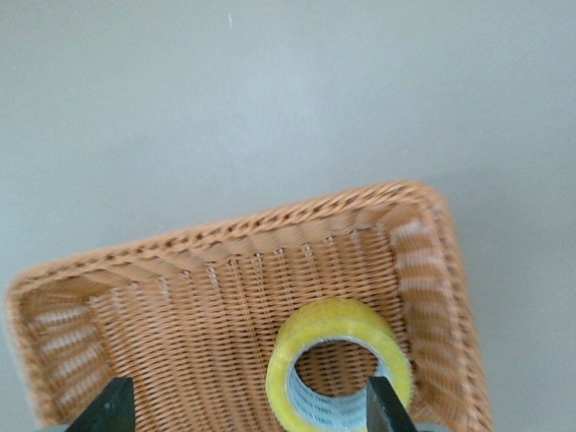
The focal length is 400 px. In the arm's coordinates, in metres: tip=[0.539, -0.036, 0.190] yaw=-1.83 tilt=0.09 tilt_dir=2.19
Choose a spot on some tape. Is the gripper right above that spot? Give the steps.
Tape: at (328, 423)
Going straight down, the gripper lands at: (276, 276)
Offset right in the picture: about 0.041 m
Offset up in the picture: about -0.102 m
Picture right, in the arm's axes = (cos(yaw), sin(yaw)) = (cos(-1.83), sin(-1.83)) = (-0.256, -0.967)
Picture up, in the arm's axes = (-sin(yaw), cos(yaw)) = (0.967, -0.256)
Move = offset right * picture right + offset up * picture up = 0.041 * (-0.256, -0.967) + (-0.102) * (0.967, -0.256) = (-0.109, -0.014) m
Target = tip + move = (0.539, -0.036) + (-0.109, -0.014) = (0.430, -0.050) m
Length of the move = sqrt((-0.109)^2 + (-0.014)^2) = 0.110 m
Lined up (within 0.02 m)? 0.110 >= 0.02, so no
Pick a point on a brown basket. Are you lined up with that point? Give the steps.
Brown basket: at (182, 311)
Going straight down, the gripper lands at: (276, 276)
Offset right in the picture: about -0.085 m
Offset up in the picture: about -0.032 m
Picture right, in the arm's axes = (cos(yaw), sin(yaw)) = (cos(-1.83), sin(-1.83)) = (-0.256, -0.967)
Picture up, in the arm's axes = (-sin(yaw), cos(yaw)) = (0.967, -0.256)
Move = offset right * picture right + offset up * picture up = -0.085 * (-0.256, -0.967) + (-0.032) * (0.967, -0.256) = (-0.009, 0.090) m
Target = tip + move = (0.539, -0.036) + (-0.009, 0.090) = (0.530, 0.054) m
Length of the move = sqrt((-0.009)^2 + 0.090^2) = 0.090 m
Lined up (within 0.02 m)? 0.090 >= 0.02, so no
